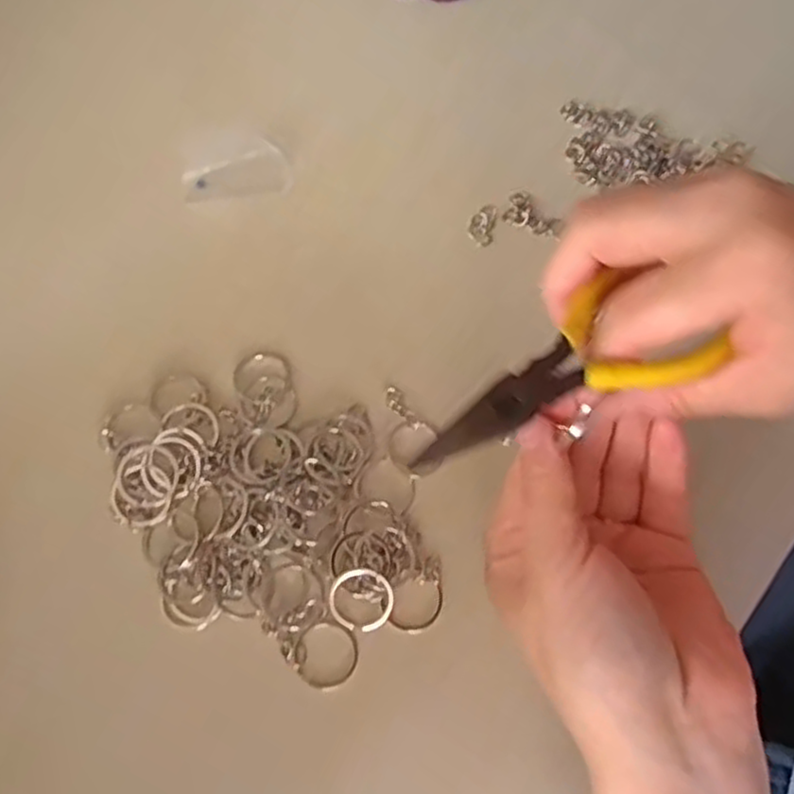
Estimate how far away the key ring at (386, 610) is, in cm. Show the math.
Edge pixels: (328, 600), (394, 600)
Actual span ≈ 2.6 cm
Apparent span = 394 − 328 = 66 px
Focal length ≈ 750 px
Depth = focal length × actual span ÷ apparent span = 750 × 2.6 ÷ 66 = 29.5 cm
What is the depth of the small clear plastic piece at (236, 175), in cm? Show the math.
Edge pixels: (181, 178), (290, 163)
Actual span ≈ 5.1 cm
Apparent span = √((290 − 181)² + (178 − 163)²) = 110 px
Depth = focal length × actual span ÷ apparent span = 750 × 5.1 ÷ 110 = 34.8 cm
